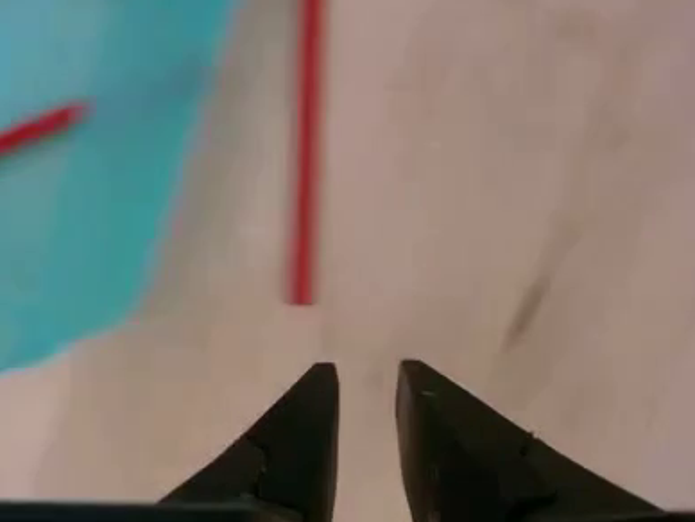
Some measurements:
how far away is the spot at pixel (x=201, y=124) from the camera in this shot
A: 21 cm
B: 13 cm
A
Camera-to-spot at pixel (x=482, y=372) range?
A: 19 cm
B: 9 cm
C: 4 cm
A
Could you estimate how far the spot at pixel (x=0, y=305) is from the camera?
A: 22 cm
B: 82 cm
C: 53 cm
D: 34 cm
A
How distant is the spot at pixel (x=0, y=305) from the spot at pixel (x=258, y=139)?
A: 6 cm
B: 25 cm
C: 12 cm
C
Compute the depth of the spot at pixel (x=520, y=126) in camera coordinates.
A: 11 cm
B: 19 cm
B
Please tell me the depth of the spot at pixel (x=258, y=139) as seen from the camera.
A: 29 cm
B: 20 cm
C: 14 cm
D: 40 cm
B
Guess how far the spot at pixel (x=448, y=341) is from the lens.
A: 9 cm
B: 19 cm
B
